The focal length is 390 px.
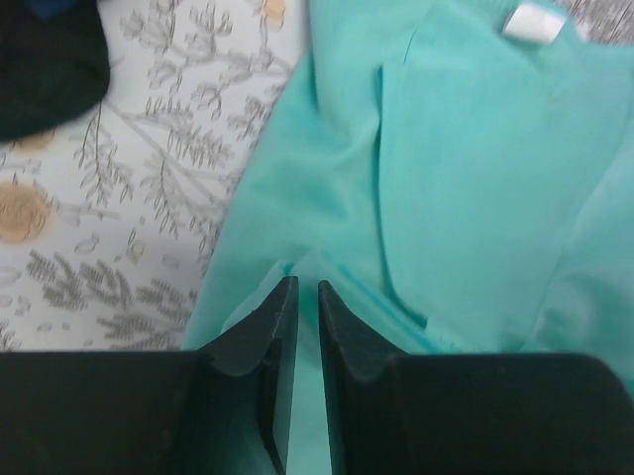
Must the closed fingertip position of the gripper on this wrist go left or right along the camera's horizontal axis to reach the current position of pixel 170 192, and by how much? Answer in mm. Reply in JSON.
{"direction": "left", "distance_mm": 66}

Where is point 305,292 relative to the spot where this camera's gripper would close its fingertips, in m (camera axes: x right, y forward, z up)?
(0.000, 0.021, -0.005)

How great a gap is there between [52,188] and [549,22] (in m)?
0.263

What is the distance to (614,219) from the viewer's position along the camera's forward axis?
0.674 ft

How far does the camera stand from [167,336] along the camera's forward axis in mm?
184

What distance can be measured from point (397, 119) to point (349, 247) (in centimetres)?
6.8

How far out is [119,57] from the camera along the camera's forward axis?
18.8cm

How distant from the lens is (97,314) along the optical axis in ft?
0.591

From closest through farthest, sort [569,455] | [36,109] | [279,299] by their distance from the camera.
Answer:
[569,455]
[279,299]
[36,109]

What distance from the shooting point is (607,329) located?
19.9 centimetres

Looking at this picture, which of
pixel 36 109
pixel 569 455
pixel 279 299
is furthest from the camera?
pixel 36 109

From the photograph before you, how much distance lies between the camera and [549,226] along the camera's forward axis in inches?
7.97

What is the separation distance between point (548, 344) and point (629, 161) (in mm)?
110

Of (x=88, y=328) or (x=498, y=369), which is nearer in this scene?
(x=498, y=369)

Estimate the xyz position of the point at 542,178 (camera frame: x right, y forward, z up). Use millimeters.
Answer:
(123, 204, 33)

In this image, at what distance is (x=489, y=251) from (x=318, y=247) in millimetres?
88

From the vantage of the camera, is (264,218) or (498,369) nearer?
(498,369)

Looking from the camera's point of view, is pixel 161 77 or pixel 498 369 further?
pixel 161 77

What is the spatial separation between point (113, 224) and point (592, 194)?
24.7 cm

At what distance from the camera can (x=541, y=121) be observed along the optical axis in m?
0.206

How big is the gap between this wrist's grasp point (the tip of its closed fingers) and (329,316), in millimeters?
47

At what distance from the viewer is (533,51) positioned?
0.213 m

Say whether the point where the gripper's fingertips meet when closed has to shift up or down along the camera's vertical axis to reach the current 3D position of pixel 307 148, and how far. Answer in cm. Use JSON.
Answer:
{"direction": "up", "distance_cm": 6.2}

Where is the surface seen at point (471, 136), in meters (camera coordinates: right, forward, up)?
(0.084, 0.200, 0.054)

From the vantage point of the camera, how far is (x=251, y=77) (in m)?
0.197

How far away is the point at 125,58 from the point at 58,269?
0.106m

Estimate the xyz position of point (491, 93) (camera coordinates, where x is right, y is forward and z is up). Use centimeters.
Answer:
(9.7, 20.4, 7.8)
